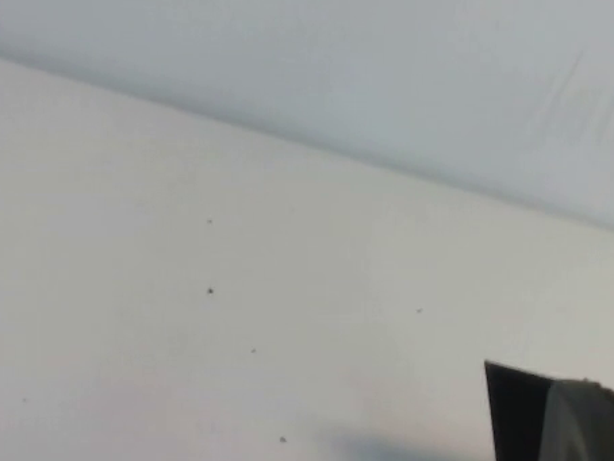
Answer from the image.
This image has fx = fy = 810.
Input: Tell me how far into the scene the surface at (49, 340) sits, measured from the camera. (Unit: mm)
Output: 438 millimeters
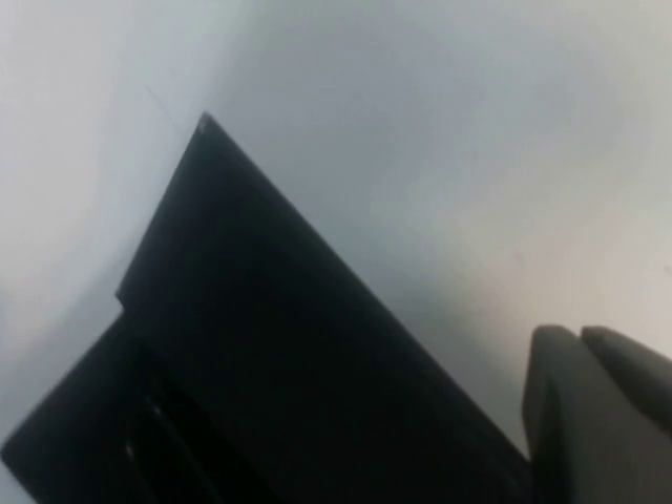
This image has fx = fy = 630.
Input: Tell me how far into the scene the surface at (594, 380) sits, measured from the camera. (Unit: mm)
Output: 96 millimeters
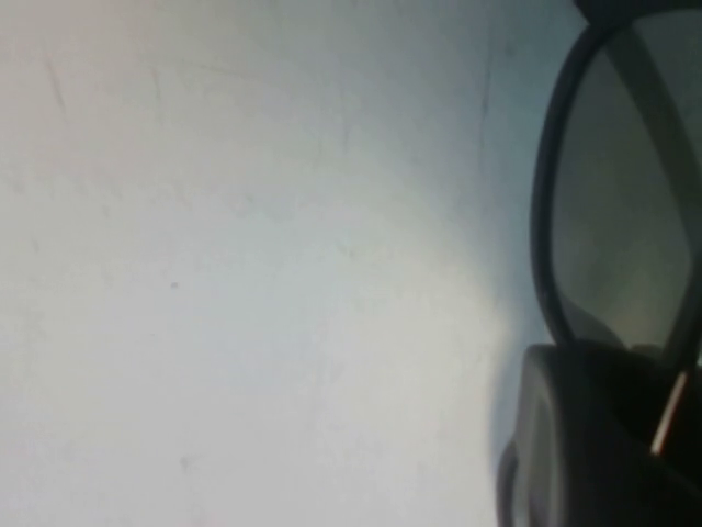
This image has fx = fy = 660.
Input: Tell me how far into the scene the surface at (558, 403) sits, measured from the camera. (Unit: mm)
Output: 94 millimeters
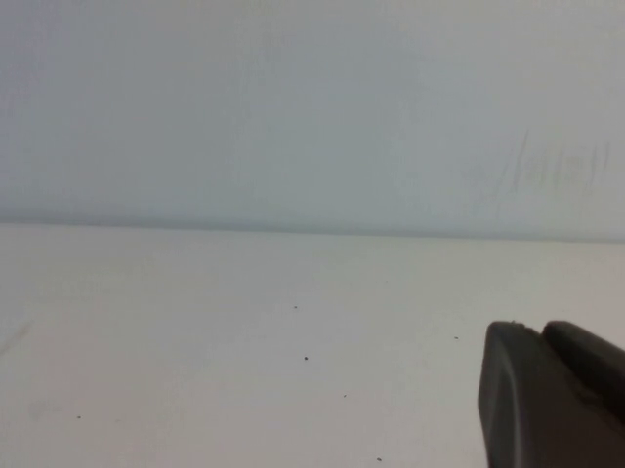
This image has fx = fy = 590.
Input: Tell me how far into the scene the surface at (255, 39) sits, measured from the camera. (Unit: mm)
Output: 742 millimeters
